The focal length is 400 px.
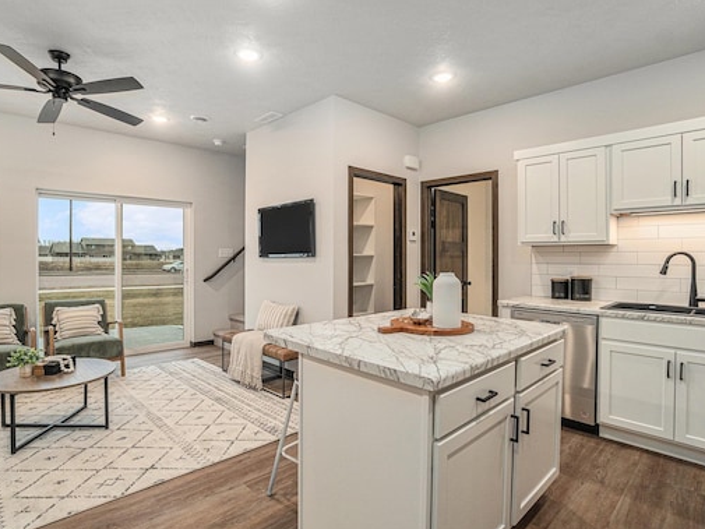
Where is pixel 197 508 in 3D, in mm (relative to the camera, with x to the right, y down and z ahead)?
(-840, 1318, 2107)

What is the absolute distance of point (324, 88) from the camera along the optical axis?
367cm

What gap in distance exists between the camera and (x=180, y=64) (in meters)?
3.18

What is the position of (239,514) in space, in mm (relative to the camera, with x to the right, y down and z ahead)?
(-600, 1318, 2070)

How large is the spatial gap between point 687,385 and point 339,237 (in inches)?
110

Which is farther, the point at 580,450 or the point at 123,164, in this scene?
the point at 123,164

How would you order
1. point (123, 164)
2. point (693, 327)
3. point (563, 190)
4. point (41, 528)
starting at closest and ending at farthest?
point (41, 528) < point (693, 327) < point (563, 190) < point (123, 164)

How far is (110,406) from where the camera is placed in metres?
3.40

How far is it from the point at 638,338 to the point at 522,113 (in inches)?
91.2

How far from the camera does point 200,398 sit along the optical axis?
367cm

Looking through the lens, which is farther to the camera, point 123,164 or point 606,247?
point 123,164

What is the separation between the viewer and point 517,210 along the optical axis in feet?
12.6

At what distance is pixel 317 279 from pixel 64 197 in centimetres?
343

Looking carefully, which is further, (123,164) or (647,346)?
(123,164)

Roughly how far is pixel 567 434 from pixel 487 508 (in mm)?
1847

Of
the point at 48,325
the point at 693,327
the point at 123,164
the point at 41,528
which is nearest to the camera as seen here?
the point at 41,528

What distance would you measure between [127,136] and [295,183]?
103 inches

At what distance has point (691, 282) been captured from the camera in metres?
3.00

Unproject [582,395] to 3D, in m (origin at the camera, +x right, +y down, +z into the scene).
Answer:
(1.72, 0.98, 3.04)

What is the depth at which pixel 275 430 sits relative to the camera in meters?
3.06

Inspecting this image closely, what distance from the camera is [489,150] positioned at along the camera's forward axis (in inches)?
165

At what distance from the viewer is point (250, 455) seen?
2.68m

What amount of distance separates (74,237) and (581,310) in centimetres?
556
